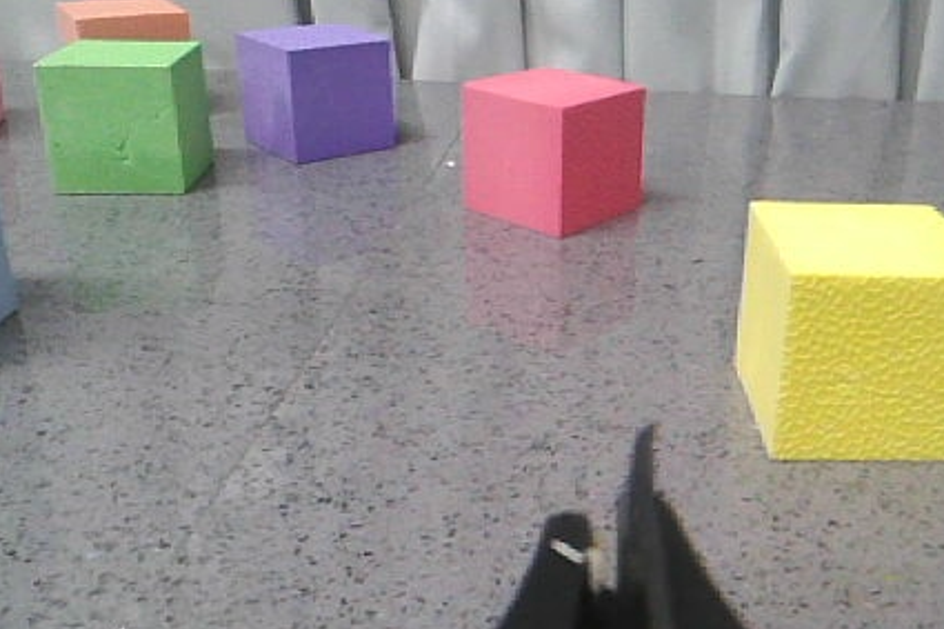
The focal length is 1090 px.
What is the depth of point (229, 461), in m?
0.31
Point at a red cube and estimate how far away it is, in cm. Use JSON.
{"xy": [551, 138], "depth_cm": 47.4}
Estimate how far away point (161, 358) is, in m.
0.37
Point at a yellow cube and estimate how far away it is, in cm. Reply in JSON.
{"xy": [869, 312], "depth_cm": 30.2}
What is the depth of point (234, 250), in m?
0.46
